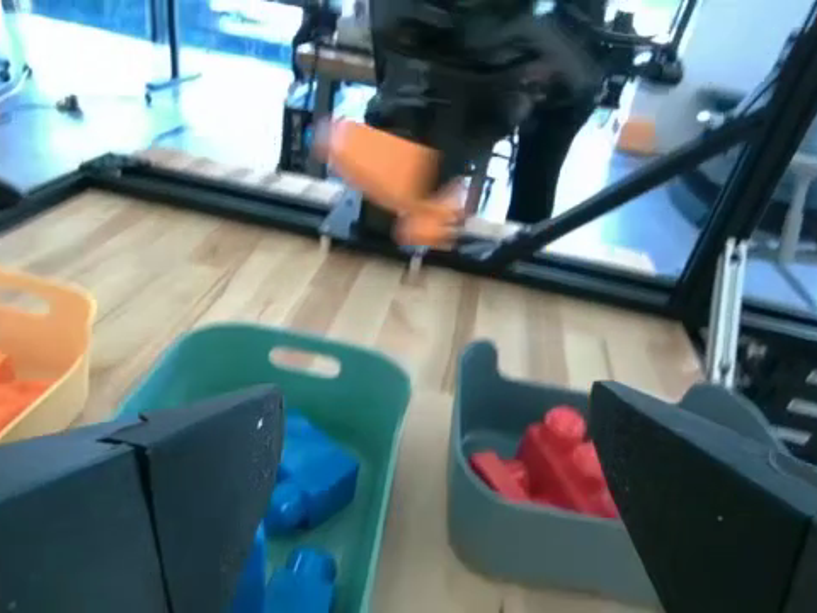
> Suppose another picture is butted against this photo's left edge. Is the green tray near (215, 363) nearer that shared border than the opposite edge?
yes
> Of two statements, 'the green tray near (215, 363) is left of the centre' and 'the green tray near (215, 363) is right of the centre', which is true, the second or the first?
the first
